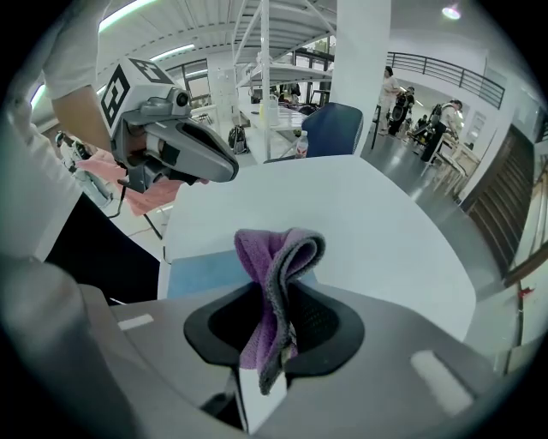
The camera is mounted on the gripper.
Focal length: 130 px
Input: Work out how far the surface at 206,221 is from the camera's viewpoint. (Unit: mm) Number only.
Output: 233
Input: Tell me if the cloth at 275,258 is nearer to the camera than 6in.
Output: yes
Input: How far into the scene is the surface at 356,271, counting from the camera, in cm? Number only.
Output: 17.1
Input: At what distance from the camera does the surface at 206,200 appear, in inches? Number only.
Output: 10.7
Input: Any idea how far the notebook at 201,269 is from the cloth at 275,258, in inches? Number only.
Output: 5.5
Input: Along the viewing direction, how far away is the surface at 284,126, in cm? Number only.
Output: 82.5
